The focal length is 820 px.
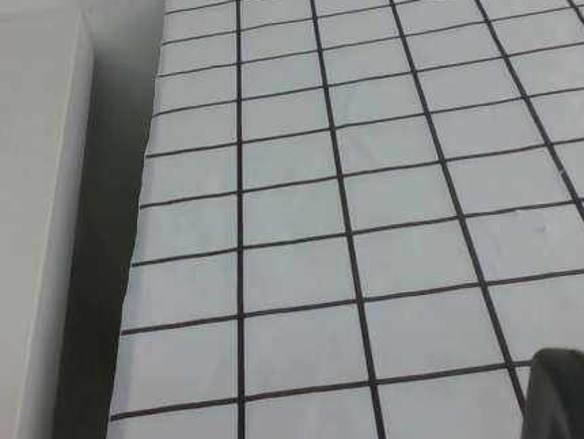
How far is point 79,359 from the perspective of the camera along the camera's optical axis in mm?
434

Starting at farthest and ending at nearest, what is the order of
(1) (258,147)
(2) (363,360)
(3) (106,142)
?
(3) (106,142), (1) (258,147), (2) (363,360)

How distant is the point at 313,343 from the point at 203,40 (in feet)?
0.91

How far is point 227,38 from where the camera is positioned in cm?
54.4

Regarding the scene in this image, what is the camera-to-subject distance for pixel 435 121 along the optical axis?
0.44 metres

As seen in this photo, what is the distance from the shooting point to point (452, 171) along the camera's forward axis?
16.14 inches

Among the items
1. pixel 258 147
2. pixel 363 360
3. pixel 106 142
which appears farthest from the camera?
pixel 106 142

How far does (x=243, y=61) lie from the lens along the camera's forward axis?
20.44 inches

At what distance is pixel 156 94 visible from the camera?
508 mm

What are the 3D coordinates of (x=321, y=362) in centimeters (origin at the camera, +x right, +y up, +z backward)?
(1.2, -5.8, -33.5)

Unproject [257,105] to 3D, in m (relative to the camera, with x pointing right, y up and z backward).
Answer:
(-0.020, 0.067, -0.480)

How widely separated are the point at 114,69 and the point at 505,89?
324 mm

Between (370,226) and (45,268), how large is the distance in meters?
0.16

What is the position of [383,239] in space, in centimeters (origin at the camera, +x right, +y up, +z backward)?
(4.3, -0.9, -38.2)

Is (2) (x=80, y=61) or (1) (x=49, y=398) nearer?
(1) (x=49, y=398)

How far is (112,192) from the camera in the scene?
0.69m

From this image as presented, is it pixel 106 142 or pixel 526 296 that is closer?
pixel 526 296

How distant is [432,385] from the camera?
0.32 metres

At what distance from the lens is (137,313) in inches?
14.56

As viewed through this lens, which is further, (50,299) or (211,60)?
(211,60)

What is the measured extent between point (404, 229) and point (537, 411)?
0.912 ft

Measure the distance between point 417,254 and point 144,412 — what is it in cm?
13.8

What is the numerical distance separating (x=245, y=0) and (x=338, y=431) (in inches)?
14.28
